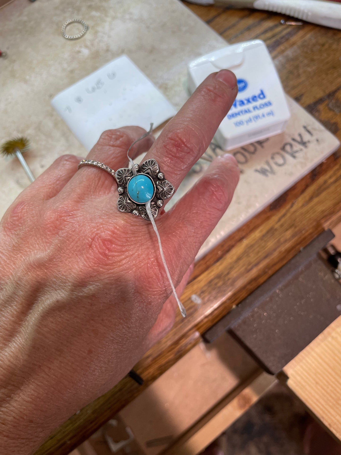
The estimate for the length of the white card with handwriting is 6.6 centimeters.
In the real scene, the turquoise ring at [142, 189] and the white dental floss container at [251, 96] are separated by 10.5 centimeters, point to point.
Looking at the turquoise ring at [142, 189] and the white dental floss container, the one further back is the white dental floss container.
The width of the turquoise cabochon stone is 1.1 centimeters.
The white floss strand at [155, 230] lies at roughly 14.2 centimeters from the camera.
